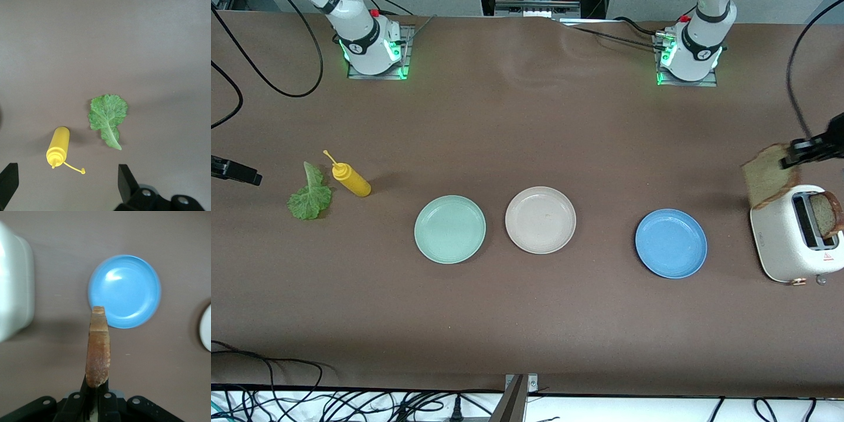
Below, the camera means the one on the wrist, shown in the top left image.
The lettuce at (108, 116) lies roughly 14 inches from the fingertips.
